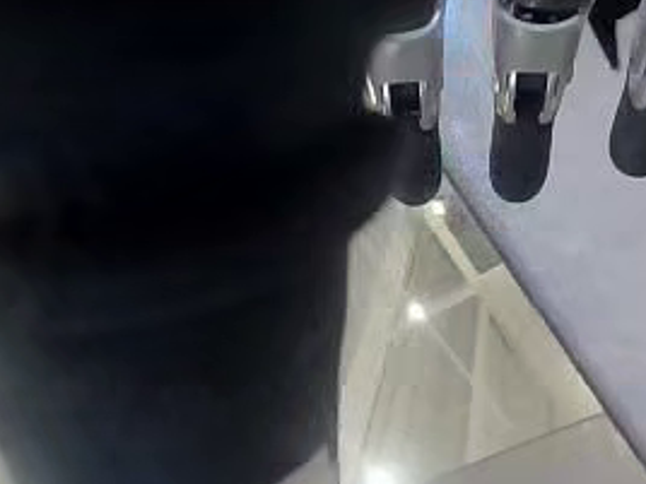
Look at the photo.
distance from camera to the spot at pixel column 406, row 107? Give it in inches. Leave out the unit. 6.5
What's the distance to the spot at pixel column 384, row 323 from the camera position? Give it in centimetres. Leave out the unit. 56.6
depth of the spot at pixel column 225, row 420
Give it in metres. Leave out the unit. 0.065
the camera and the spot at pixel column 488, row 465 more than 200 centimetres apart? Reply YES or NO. NO.
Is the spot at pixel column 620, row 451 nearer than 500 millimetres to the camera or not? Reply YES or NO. NO.
